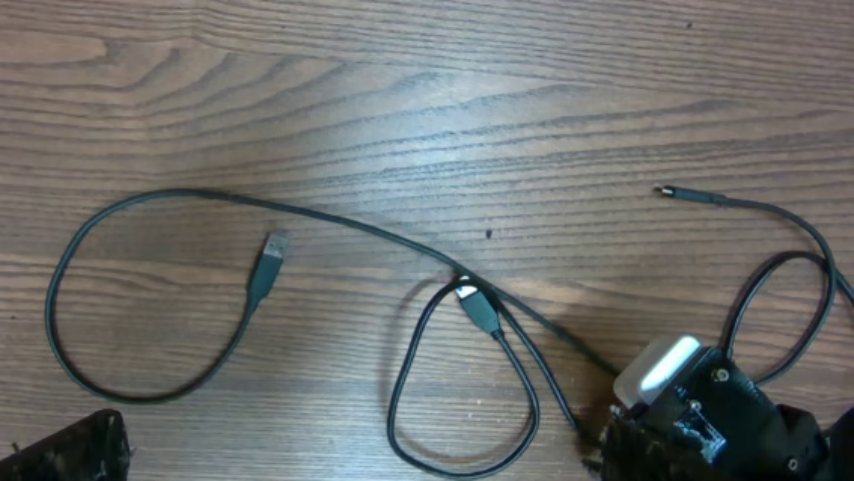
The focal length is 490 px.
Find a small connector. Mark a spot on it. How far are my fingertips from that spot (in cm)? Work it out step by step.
Where the fingertips would meet: pixel (368, 441), depth: about 9.5 cm
Small connector: pixel (473, 302), depth: about 30.4 cm
Ahead = object depth - fingertip depth = 30.4 - 9.5 = 20.9 cm
Right of the fingertips: about 6.3 cm
Down from the fingertips: about -1.2 cm
Straight-line distance = sqrt(ahead^2 + right^2 + down^2) = sqrt(20.9^2 + 6.3^2 + (-1.2)^2) = 21.9 cm
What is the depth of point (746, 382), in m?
0.225
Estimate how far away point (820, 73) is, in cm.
30.7
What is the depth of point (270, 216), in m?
0.291
